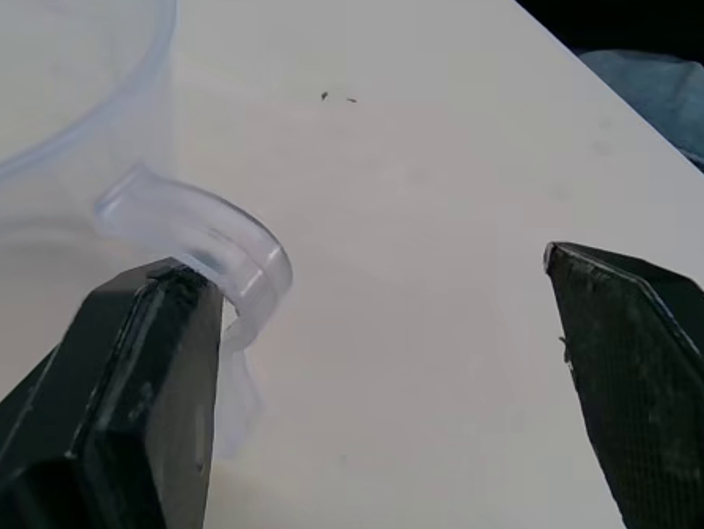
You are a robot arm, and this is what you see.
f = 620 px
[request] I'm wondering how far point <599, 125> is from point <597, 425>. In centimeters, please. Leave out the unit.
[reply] 22.3
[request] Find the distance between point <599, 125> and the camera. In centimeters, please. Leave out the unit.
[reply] 27.5
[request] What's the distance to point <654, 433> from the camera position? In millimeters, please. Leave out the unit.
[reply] 69
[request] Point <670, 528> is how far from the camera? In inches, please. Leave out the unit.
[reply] 2.6
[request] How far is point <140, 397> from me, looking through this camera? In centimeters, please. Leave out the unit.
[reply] 6.0
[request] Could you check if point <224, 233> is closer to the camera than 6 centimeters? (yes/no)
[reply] No.
